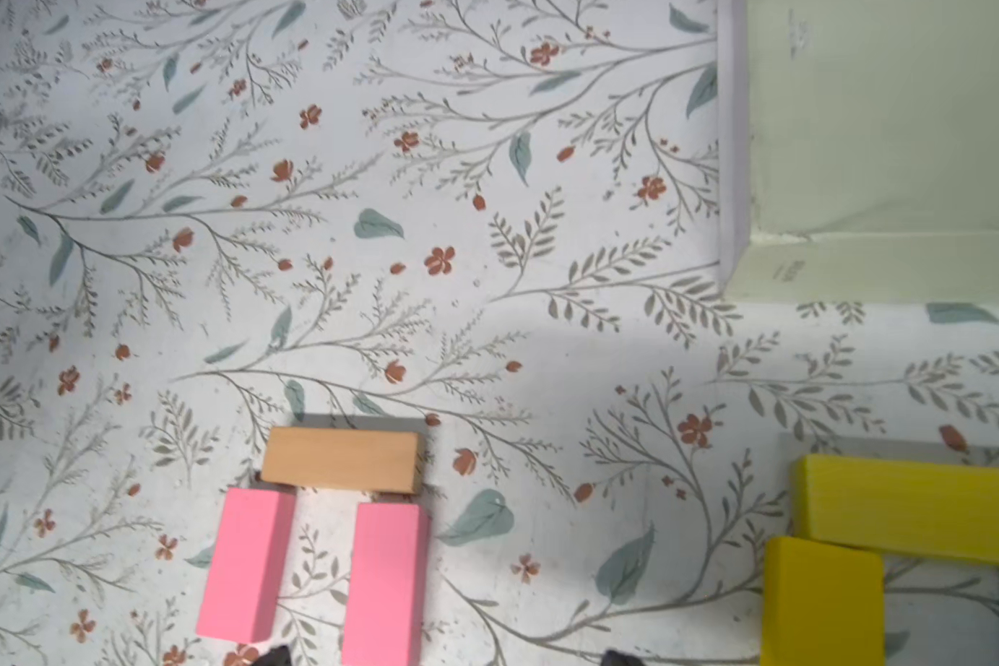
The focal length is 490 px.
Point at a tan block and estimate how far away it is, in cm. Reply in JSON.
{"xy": [339, 459], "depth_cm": 22.0}
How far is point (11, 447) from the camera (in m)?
0.289
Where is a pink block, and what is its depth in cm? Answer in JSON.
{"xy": [257, 513], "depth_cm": 22.1}
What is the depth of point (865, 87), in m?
0.181
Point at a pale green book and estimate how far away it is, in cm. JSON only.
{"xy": [941, 133], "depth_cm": 17.0}
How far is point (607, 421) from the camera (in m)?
0.209
